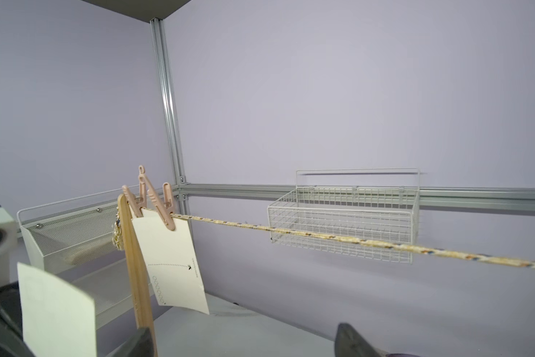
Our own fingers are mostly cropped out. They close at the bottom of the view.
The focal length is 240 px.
The peach clothespin located at (163,206) is at a depth of thirty-two centimetres.
The side of the gripper that the peach clothespin located at (163,206) is on is the left.
